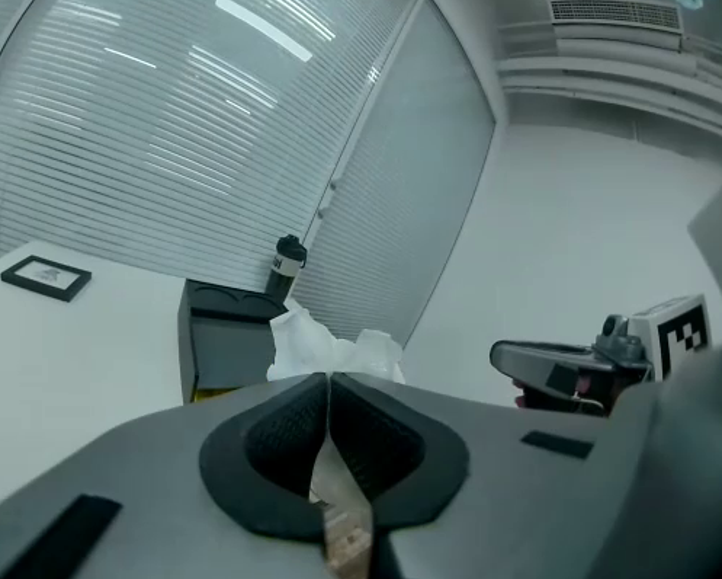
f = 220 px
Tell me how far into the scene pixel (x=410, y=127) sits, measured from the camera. ~31 in
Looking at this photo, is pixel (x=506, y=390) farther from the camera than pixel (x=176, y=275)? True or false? true
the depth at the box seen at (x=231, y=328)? ~12 in
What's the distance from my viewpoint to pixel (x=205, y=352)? ~9 in
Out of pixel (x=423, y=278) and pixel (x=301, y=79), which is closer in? pixel (x=301, y=79)
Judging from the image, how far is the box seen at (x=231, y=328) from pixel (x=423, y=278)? ~46 in
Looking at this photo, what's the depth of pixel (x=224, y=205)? ~19 in
